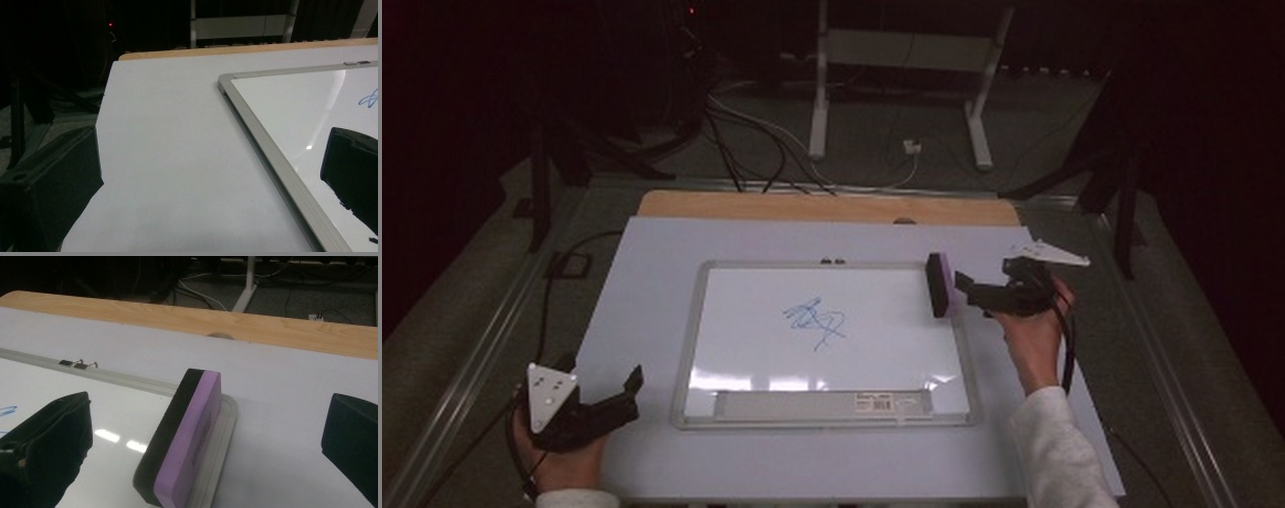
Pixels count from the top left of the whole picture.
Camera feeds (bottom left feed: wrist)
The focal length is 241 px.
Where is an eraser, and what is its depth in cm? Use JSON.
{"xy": [182, 441], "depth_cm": 16.2}
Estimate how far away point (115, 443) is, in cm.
22.7
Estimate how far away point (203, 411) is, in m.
0.18
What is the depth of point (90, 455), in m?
0.22
